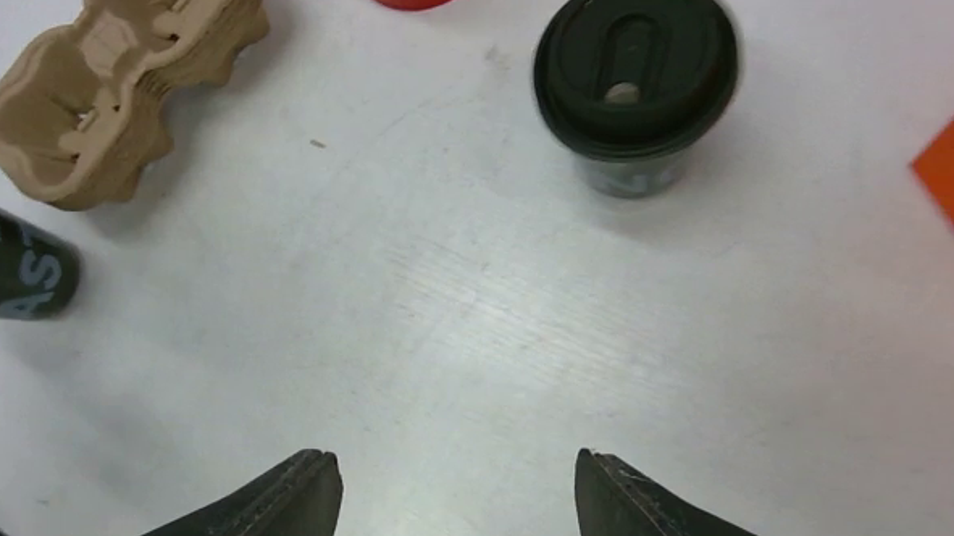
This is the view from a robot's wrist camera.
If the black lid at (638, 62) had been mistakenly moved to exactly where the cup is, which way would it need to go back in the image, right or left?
right
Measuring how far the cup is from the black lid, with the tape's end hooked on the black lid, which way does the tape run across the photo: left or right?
left
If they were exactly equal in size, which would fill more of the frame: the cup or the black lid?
the black lid
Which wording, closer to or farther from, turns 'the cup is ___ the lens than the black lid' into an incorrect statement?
closer to
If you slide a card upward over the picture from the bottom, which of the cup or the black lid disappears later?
the black lid
